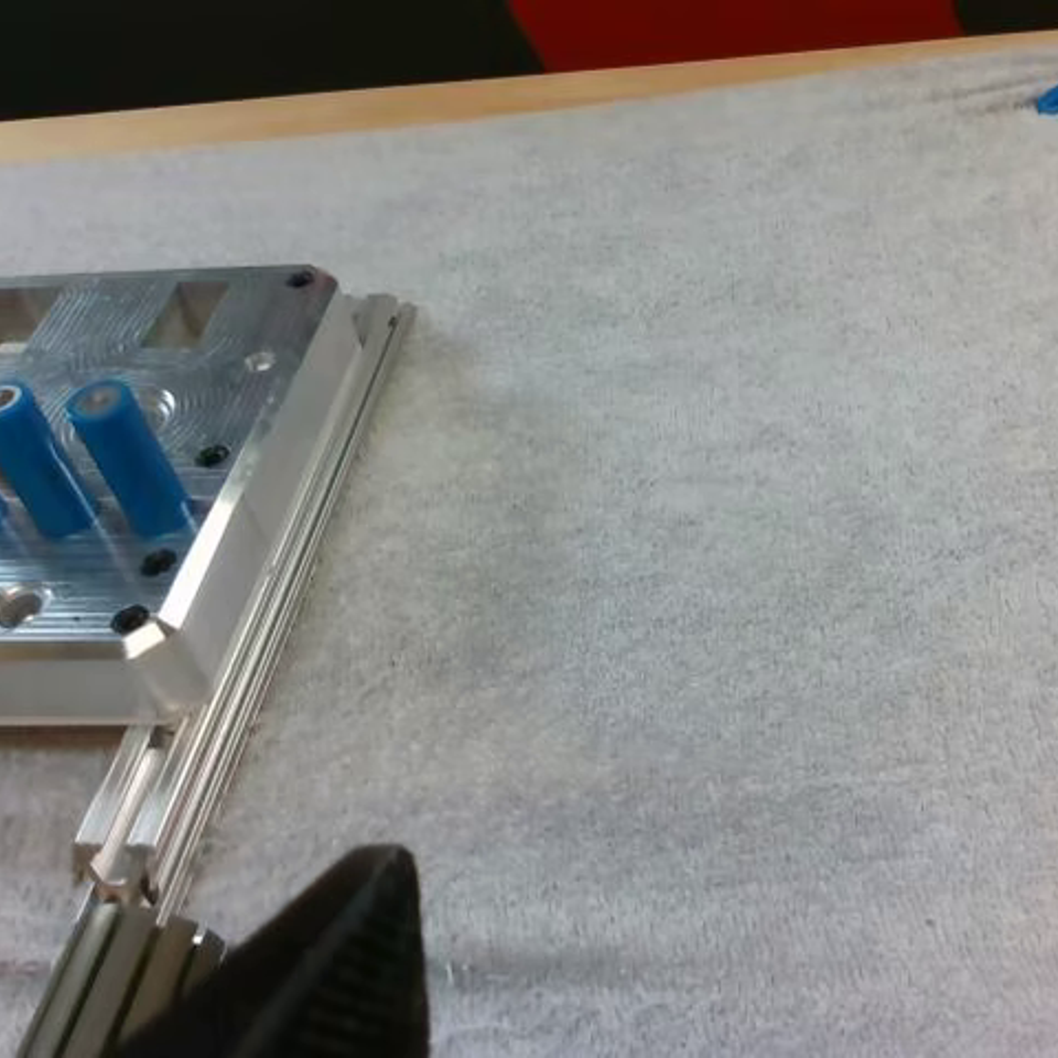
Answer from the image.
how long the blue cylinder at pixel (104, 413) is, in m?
0.047 meters.

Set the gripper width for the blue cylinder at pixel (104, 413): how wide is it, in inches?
0.7 inches.

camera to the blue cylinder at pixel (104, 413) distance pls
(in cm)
38.8 centimeters.

